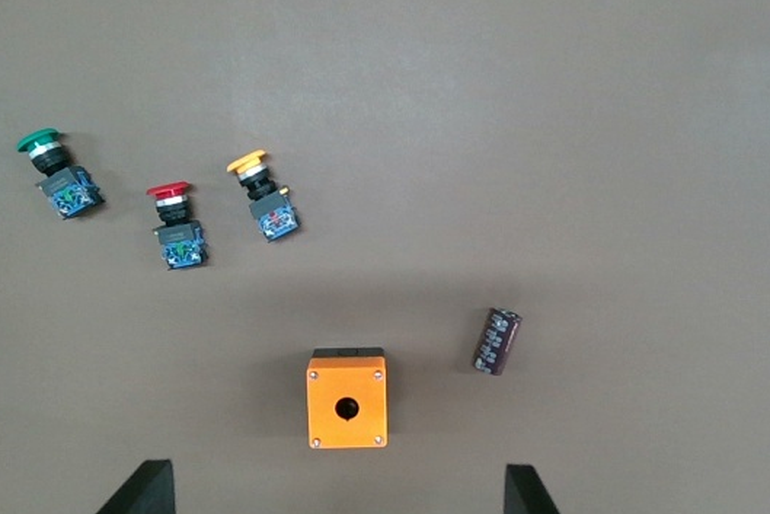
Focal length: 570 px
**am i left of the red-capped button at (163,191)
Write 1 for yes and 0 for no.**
0

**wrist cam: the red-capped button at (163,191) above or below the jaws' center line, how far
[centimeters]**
9.3 centimeters up

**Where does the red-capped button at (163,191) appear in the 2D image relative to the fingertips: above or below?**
above

